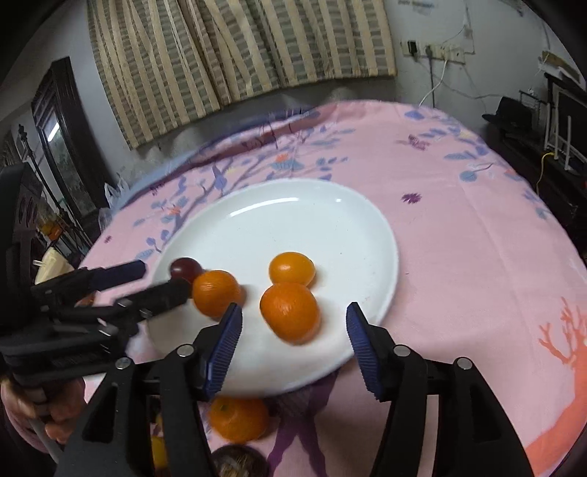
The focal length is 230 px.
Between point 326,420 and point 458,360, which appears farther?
point 326,420

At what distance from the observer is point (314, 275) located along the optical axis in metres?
0.194

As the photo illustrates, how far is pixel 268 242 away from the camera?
0.844ft

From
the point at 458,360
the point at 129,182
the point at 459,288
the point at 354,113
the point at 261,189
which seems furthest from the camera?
the point at 129,182

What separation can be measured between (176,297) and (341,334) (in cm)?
11.7

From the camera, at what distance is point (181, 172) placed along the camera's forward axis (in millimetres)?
487

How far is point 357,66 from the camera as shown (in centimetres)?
61.8

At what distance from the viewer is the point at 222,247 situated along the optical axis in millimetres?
269

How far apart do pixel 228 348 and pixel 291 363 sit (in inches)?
3.08

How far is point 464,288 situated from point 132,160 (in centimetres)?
166.7

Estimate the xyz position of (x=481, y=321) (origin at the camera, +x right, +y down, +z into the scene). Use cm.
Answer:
(15.3, 5.8, 13.2)

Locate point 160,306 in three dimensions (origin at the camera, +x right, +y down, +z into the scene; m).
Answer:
(-0.077, 0.032, 0.109)

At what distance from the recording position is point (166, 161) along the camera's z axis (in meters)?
1.129

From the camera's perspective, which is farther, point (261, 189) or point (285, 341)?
point (261, 189)

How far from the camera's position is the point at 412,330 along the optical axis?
5.96 inches

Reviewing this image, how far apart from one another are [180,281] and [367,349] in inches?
4.49

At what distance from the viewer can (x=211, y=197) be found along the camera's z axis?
1.262 feet

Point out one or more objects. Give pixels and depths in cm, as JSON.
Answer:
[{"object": "round orange mandarin", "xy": [290, 312], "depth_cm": 14.3}]
